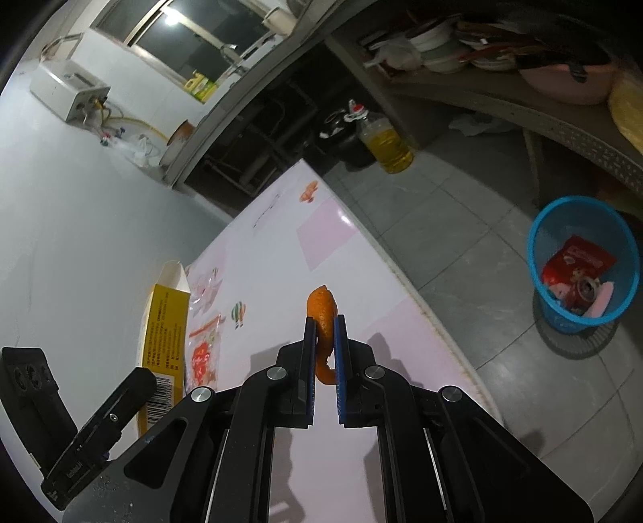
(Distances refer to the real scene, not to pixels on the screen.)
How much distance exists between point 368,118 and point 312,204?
2.498 feet

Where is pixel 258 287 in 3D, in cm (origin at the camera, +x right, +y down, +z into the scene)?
(-10.1, 3.2, 34.9)

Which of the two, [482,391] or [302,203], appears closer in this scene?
[482,391]

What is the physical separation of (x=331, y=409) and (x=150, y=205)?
3.519ft

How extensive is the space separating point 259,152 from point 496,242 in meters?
1.431

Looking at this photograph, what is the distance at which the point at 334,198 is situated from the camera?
1.079 feet

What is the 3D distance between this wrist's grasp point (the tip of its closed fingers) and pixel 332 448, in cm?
10.7

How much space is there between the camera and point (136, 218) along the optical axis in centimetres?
72.7

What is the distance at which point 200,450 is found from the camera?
1.90 inches

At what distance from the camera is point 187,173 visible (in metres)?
1.037

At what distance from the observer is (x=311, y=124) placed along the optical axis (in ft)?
4.270

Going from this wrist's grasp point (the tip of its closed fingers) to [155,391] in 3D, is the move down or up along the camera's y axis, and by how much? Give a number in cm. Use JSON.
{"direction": "down", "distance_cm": 4.3}

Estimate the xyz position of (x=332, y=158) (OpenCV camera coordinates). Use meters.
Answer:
(0.024, -0.674, 1.475)

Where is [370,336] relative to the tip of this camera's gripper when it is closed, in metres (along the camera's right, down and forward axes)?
(0.032, 0.019, 0.059)

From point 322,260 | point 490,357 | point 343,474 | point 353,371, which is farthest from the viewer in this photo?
point 490,357

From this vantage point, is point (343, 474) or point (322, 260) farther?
point (322, 260)

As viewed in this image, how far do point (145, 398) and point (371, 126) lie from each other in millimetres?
1073

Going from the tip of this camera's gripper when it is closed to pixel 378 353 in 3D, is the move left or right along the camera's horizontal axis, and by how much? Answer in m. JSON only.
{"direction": "right", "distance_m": 0.036}

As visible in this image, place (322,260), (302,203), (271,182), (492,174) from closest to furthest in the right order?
(322,260) < (302,203) < (492,174) < (271,182)

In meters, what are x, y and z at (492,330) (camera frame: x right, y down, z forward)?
(0.405, 0.160, 0.500)

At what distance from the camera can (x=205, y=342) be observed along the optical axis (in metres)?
0.389

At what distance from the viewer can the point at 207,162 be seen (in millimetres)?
1357

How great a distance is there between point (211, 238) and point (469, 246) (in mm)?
1093

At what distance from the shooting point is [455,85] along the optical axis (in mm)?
456

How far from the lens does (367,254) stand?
234 mm

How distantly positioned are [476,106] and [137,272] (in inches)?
42.06

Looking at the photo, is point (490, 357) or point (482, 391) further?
point (490, 357)
